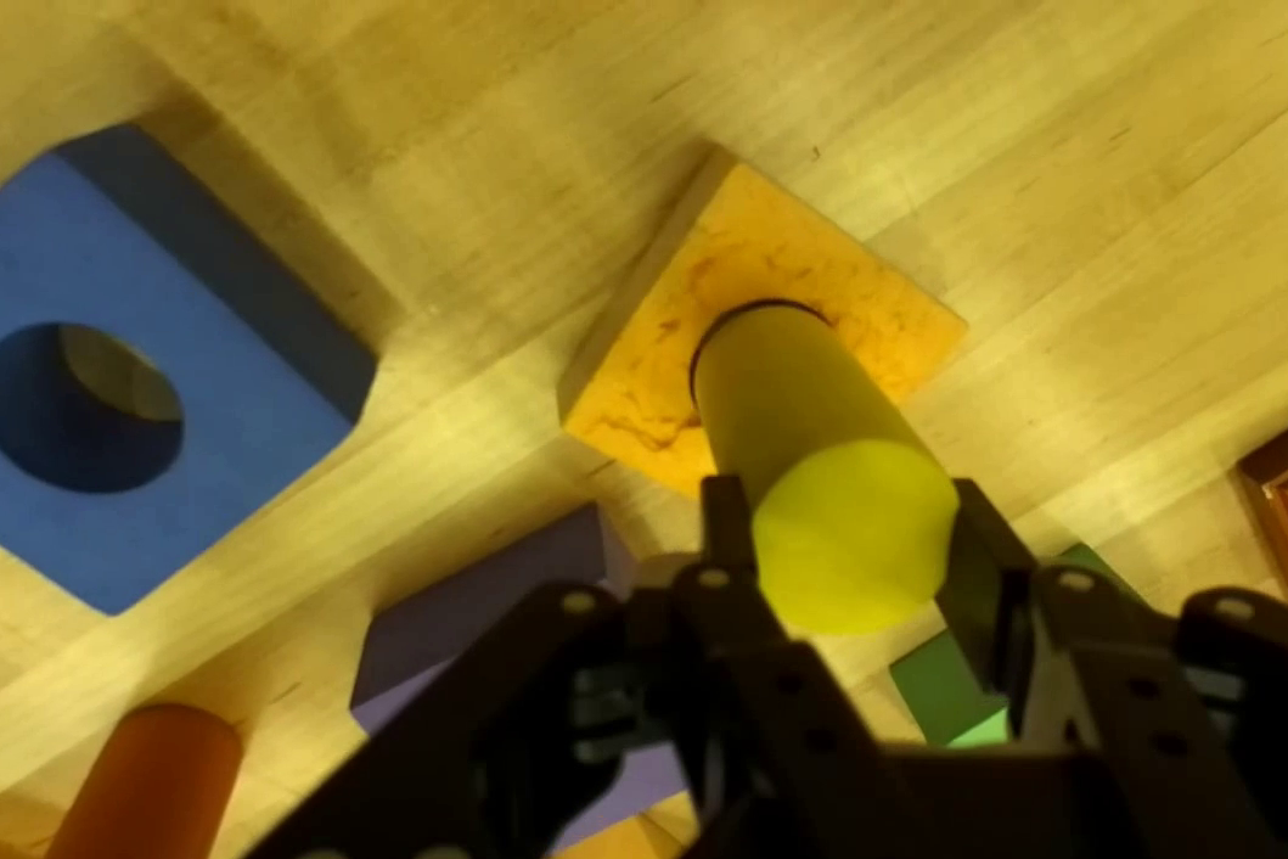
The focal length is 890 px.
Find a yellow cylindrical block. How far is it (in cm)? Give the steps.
Location: (851, 494)
Opposite edges: (746, 493), (913, 432)
Size in pixels = √((913 − 746)² + (493 − 432)²) = 178 px
Actual size ≈ 3.0 cm
Distance = focal length × actual size / size in pixels = 890 × 3.0 / 178 = 15.0 cm
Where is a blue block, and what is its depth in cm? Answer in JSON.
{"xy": [105, 247], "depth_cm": 16.6}
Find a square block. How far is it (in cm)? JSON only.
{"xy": [748, 247], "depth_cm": 20.0}
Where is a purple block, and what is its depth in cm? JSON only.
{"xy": [440, 618], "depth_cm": 23.6}
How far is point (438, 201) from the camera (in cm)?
20.6
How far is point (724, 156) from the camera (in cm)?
20.2
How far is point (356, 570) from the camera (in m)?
0.247
